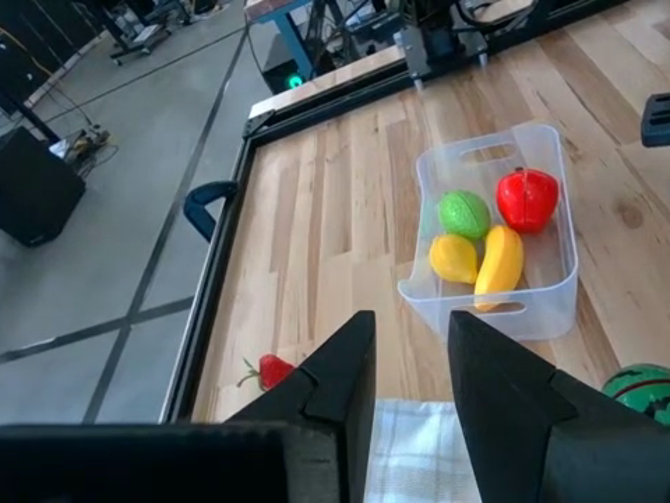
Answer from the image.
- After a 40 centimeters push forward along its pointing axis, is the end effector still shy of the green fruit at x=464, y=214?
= no
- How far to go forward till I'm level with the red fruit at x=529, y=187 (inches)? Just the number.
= 11.7
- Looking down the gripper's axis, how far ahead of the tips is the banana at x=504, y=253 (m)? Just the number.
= 0.277
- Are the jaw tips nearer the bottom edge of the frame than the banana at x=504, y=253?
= yes
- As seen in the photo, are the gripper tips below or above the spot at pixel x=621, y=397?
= above
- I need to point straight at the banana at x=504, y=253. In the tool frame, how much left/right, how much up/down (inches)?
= 3.9 right and 3.1 down
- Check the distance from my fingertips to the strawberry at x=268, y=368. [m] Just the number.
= 0.367
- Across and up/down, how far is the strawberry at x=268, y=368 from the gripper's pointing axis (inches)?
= 4.7 left and 7.9 down
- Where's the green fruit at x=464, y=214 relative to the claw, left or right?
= right
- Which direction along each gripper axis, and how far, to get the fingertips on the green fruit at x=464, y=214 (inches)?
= 2.8 right, 2.2 down and 12.8 forward
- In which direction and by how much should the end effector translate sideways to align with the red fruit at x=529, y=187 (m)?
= 0.122 right
